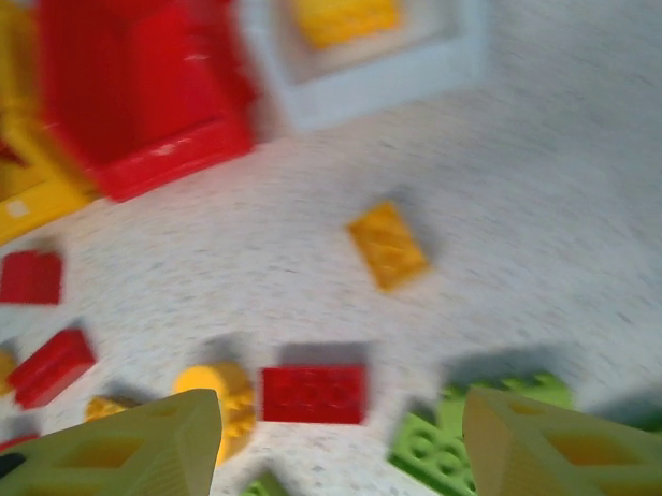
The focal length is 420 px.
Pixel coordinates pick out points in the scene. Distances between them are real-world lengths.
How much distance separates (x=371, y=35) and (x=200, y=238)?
0.617 feet

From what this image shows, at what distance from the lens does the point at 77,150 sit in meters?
0.279

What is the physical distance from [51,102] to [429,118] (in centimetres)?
24.3

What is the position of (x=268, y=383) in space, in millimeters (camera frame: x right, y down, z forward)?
(-38, 83, 254)

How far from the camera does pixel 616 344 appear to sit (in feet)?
0.716

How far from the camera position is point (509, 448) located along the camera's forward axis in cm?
7.0

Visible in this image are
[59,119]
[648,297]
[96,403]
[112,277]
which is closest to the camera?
[648,297]

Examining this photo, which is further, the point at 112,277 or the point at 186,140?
the point at 112,277

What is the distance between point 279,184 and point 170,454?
0.243 metres

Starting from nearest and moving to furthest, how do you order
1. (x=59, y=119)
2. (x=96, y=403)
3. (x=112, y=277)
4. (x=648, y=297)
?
1. (x=648, y=297)
2. (x=59, y=119)
3. (x=96, y=403)
4. (x=112, y=277)

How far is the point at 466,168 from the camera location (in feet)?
0.845

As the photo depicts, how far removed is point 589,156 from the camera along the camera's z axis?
23.7 cm

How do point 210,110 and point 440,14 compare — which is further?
point 210,110

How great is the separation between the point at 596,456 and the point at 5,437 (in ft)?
1.410

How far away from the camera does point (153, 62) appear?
0.349 metres

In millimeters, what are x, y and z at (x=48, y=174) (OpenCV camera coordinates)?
(-200, -52, 297)

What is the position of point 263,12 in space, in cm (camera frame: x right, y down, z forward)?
(-3.7, -13.0, 23.2)

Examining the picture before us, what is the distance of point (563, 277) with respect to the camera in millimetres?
231

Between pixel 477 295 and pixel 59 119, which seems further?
pixel 59 119

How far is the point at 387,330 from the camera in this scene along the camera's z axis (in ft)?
0.844

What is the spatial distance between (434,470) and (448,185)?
6.51 inches

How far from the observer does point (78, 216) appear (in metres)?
0.353

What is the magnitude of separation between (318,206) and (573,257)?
156 mm
